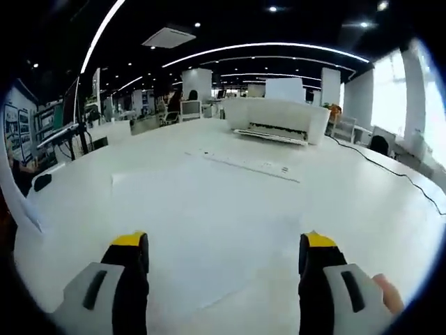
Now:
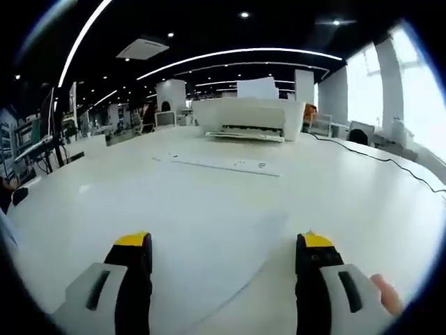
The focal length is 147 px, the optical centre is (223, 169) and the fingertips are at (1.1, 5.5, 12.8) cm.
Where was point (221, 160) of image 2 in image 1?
[246, 159]
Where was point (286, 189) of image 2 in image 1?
[303, 195]
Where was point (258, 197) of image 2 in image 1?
[277, 200]
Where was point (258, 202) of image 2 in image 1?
[277, 205]
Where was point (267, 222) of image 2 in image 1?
[282, 223]
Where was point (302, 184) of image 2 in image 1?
[318, 192]
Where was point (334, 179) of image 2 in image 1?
[348, 189]
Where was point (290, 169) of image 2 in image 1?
[310, 175]
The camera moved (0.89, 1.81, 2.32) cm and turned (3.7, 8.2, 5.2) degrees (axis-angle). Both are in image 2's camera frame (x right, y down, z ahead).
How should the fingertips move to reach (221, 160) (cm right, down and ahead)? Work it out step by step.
Same point in image 1: (246, 159)
Lens distortion: small
Corrected for the turn = (246, 159) rotated by (-3.7, -8.2, -5.2) degrees = (224, 168)
Disparity in y = 168 − 160 = 8 px, too small to triangulate
Depth by eye ≈ 31.2 cm
Right of the camera ≈ -0.3 cm
Down from the camera ≈ -2.0 cm
Offset = (right, down, depth) − fingertips = (-0.3, -2.0, 31.2) − (1.1, 5.5, 12.8) = (-1.4, -7.5, 18.4) cm
Between the fingers? no
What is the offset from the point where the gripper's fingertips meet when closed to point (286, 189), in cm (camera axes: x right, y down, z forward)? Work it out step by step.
Same point in image 1: (303, 195)
Lens distortion: too large to triangulate
Depth by eye ≈ 19.7 cm
Right of the camera ≈ 9.1 cm
Down from the camera ≈ 2.9 cm
Offset = (right, down, depth) − fingertips = (9.1, 2.9, 19.7) − (1.1, 5.5, 12.8) = (8.0, -2.6, 6.9) cm
Between the fingers? no
